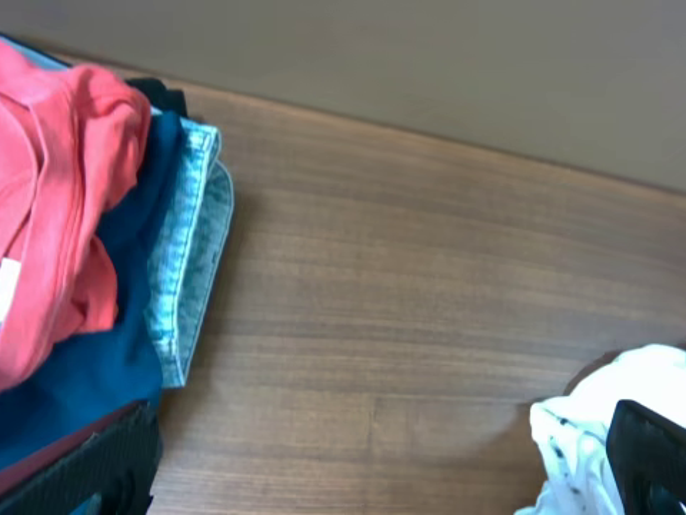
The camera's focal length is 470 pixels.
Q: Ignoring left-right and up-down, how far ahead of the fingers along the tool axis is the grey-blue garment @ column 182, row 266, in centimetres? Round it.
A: Looks like 21 cm.
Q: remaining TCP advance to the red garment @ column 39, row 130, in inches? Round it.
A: It's 7 in.
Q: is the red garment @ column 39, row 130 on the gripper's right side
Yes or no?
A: no
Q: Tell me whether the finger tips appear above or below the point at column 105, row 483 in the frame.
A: In the frame, the finger tips are above the point at column 105, row 483.
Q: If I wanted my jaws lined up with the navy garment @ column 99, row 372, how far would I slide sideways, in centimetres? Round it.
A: 17 cm to the left to line up with the navy garment @ column 99, row 372.
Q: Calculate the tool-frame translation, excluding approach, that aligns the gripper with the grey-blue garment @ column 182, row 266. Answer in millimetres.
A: To line the gripper up with the grey-blue garment @ column 182, row 266 in its own frame, it should move 139 mm to the left and 70 mm down.
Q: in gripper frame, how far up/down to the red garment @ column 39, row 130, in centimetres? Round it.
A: The gripper's vertical error to the red garment @ column 39, row 130, expressed in its own frame, is 3 cm up.
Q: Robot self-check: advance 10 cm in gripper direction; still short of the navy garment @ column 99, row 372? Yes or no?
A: yes
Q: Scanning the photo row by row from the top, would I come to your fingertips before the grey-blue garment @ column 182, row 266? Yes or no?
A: No.
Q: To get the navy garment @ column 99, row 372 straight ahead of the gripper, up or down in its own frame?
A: To aim directly at the navy garment @ column 99, row 372, the end effector must shift, in its own frame, down.
